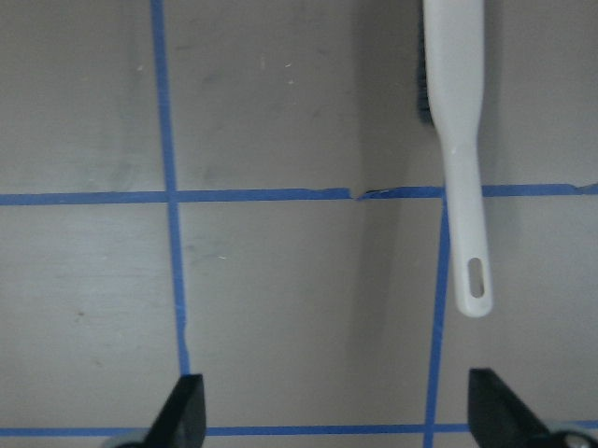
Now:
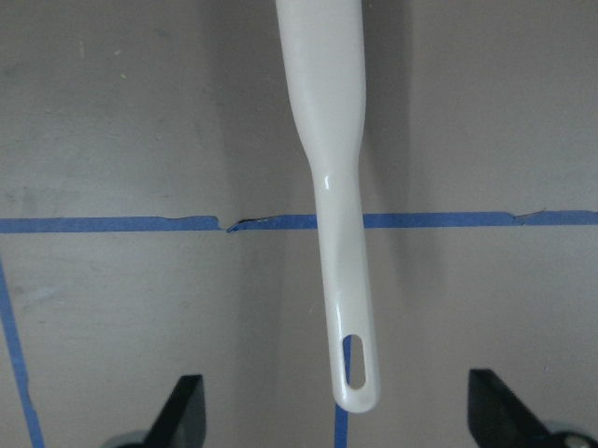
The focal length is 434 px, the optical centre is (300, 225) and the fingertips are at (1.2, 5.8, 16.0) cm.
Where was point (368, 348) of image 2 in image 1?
[486, 269]
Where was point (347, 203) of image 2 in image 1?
[469, 167]
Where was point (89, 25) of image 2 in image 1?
[269, 46]
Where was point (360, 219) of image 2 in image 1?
[478, 178]
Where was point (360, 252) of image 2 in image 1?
[478, 202]
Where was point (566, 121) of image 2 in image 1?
out of view
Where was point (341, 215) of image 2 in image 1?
[465, 175]
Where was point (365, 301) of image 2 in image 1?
[483, 236]
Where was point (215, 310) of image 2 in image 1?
[341, 263]
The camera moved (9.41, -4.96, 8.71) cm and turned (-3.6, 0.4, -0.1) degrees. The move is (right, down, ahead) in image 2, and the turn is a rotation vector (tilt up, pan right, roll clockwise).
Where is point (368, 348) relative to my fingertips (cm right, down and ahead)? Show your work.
In image 1: (486, 269)
Lens distortion: small
Without the rotation = (486, 269) rotated by (3.6, -0.4, 0.1) degrees = (482, 242)
Disparity in x = 482 - 368 = 114 px
Pixels from centre = 482 - 300 = 182 px
Depth = (focal length · move right - pixels from centre · move ahead) / disparity = (434 · 9.41 - 182 · 8.71) / 114 = (4083.94 - 1585.22) / 114 = 2498.72 / 114 = 21.9 cm
Right of the camera = (x - centre x) · depth / focal length = (368 - 300) · 21.9 / 434 = 3.4 cm
Down from the camera = (y - centre y) · depth / focal length = (348 - 225) · 21.9 / 434 = 6.2 cm
From the fingertips = (right, down, depth) - fingertips = (3.4, 6.2, 21.9) - (1.2, 5.8, 16.0) = (2.2, 0.4, 5.9) cm
Is that point where the fingertips would close? no
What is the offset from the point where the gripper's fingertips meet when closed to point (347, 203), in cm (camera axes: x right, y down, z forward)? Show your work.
In image 1: (469, 167)
Lens distortion: small
Without the rotation = (469, 167) rotated by (3.6, -0.4, 0.1) degrees = (467, 139)
Disparity in x = 467 - 347 = 120 px
Pixels from centre = 467 - 300 = 167 px
Depth = (focal length · move right - pixels from centre · move ahead) / disparity = (434 · 9.41 - 167 · 8.71) / 120 = (4083.94 - 1454.57) / 120 = 2629.37 / 120 = 21.9 cm
Right of the camera = (x - centre x) · depth / focal length = (347 - 300) · 21.9 / 434 = 2.4 cm
Down from the camera = (y - centre y) · depth / focal length = (203 - 225) · 21.9 / 434 = -1.1 cm
From the fingertips = (right, down, depth) - fingertips = (2.4, -1.1, 21.9) - (1.2, 5.8, 16.0) = (1.2, -6.9, 5.9) cm
Is that point where the fingertips would close? no
